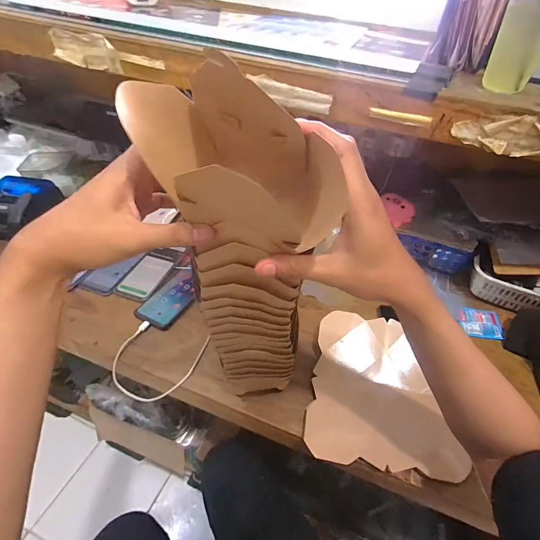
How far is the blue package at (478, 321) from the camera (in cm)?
65.4
